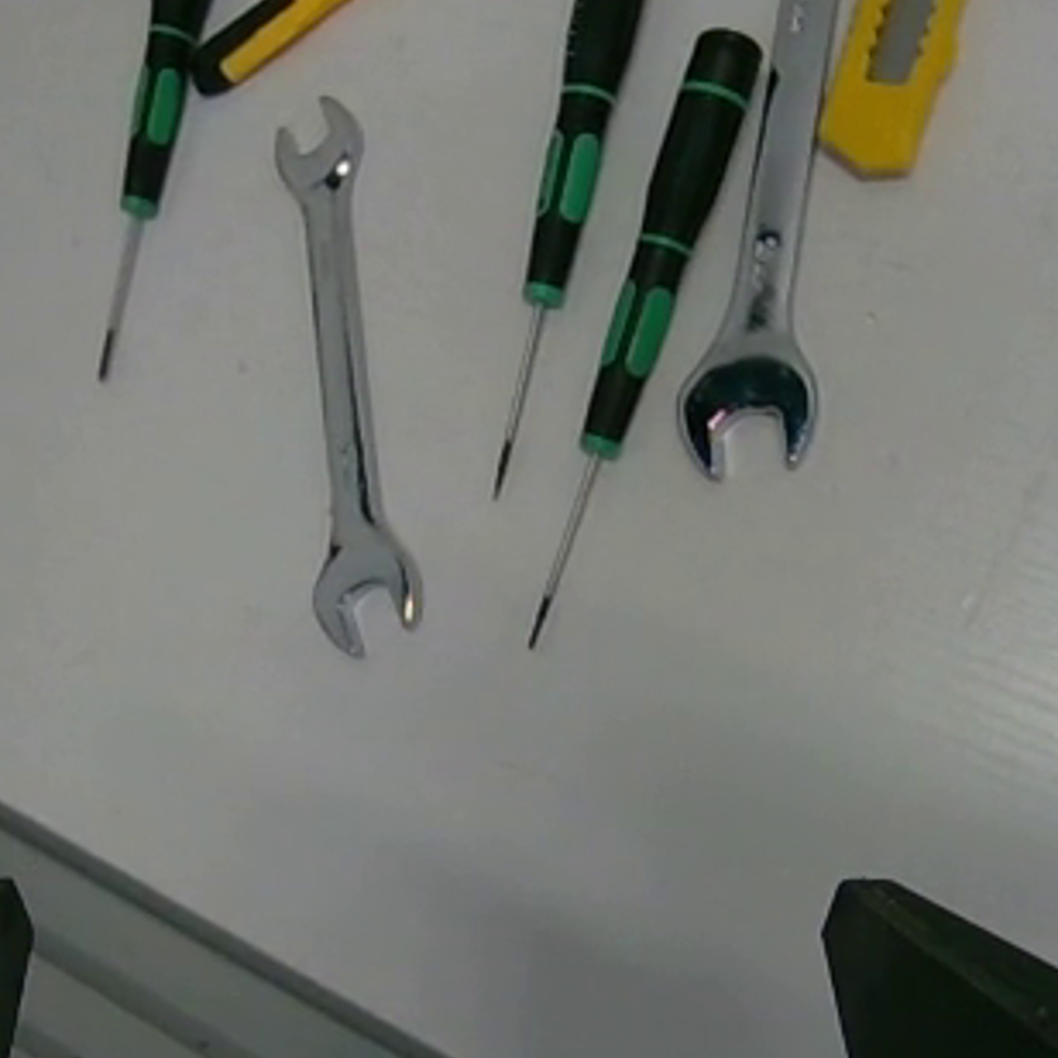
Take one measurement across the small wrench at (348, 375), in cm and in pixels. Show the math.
Physical span ~ 13.7 cm
Opposite edges: (325, 97), (367, 593)
Span in the image = sqrt((367 - 325)**2 + (593 - 97)**2) = 498 px
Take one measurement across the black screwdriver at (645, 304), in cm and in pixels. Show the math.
Physical span ~ 14.9 cm
Opposite edges: (531, 647), (737, 31)
Span in the image = sqrt((737 - 531)**2 + (647 - 31)**2) = 650 px
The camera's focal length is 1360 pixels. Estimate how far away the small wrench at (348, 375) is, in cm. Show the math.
Depth = focal length * physical span / span in the image = 1360 * 13.7 / 498 = 37.4 cm
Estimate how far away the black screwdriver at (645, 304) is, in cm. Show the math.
Depth = focal length * physical span / span in the image = 1360 * 14.9 / 650 = 31.2 cm
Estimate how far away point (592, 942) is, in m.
0.322
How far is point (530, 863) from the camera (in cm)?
33.0
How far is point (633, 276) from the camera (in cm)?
31.6
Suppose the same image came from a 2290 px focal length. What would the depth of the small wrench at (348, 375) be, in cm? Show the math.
Depth = focal length * physical span / span in the image = 2290 * 13.7 / 498 = 63.0 cm
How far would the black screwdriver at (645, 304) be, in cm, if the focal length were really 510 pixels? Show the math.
Depth = focal length * physical span / span in the image = 510 * 14.9 / 650 = 11.7 cm
